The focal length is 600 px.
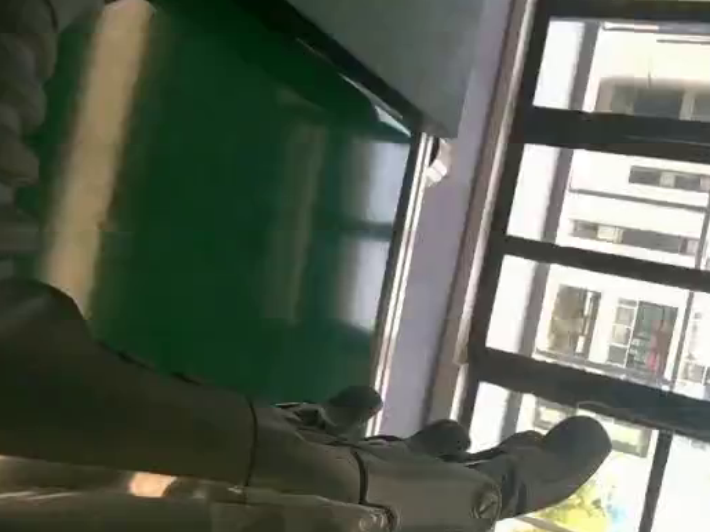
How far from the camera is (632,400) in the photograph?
2.056m

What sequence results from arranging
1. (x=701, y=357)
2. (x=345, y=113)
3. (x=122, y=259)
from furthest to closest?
(x=701, y=357), (x=345, y=113), (x=122, y=259)

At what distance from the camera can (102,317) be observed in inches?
16.47

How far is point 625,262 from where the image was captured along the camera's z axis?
2.182 meters

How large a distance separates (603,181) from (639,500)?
123.4 centimetres

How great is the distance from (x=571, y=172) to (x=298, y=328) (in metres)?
2.073

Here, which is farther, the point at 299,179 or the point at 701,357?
the point at 701,357

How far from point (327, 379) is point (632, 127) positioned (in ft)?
6.869

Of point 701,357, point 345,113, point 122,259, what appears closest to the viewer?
point 122,259

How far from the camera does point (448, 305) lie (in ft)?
7.530

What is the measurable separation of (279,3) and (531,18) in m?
2.442

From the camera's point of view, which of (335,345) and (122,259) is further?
(335,345)

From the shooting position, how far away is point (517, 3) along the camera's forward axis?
2.437 m

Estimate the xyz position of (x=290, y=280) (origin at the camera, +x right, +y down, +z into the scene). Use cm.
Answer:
(-5.8, 1.4, 57.6)

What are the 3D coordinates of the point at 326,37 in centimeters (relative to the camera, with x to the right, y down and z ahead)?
(-2.0, -17.5, 47.0)

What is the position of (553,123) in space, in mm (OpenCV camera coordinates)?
(845, -609, 2452)

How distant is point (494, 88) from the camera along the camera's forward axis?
2411 millimetres

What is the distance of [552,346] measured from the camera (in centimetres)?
227.5

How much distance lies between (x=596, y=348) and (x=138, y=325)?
2.067 m

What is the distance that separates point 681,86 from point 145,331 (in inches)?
96.16

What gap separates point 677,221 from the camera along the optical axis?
212.6 cm

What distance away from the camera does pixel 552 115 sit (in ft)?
8.082

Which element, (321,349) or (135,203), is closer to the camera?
(135,203)
